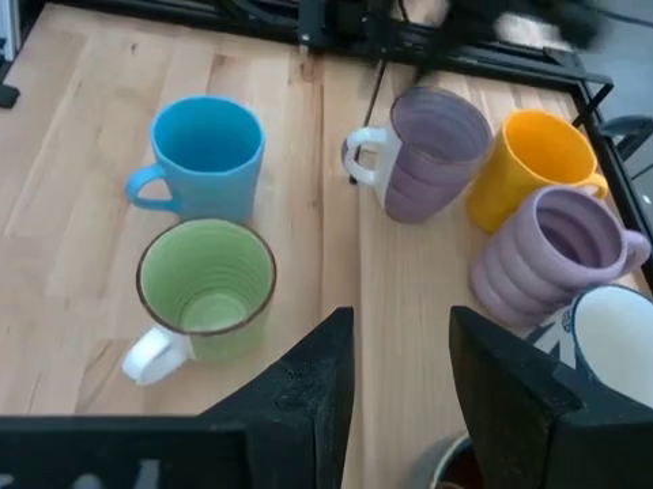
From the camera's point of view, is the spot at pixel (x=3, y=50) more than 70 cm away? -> No.
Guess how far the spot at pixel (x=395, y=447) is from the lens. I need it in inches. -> 12.6 in.
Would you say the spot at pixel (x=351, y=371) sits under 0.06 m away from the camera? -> No.
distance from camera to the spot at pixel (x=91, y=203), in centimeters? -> 43.1 cm.
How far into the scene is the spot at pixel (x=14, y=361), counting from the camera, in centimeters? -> 35.1 cm.
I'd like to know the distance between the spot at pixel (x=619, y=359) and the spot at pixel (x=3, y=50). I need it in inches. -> 25.6 in.
